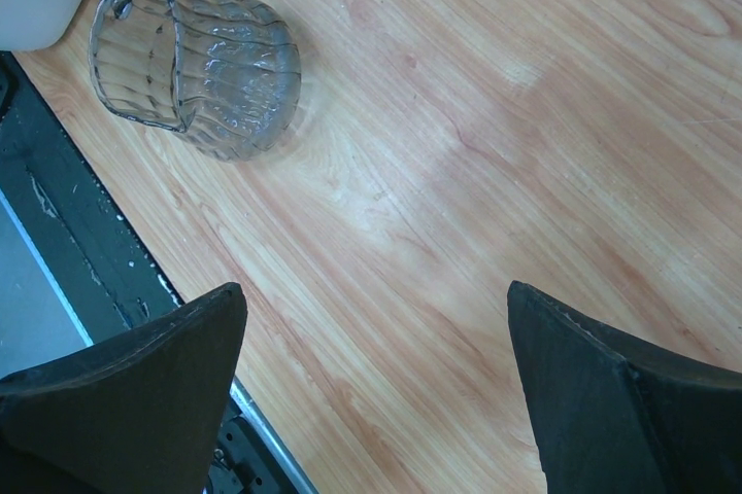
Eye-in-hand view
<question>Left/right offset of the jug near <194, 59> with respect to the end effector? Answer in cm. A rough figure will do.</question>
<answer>Relative to the jaws, the side-to-side position of the jug near <194, 59> is 9 cm to the left.</answer>
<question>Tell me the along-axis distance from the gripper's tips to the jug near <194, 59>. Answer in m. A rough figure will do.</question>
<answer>The forward offset of the jug near <194, 59> from the gripper's fingertips along the tool axis is 0.15 m.</answer>
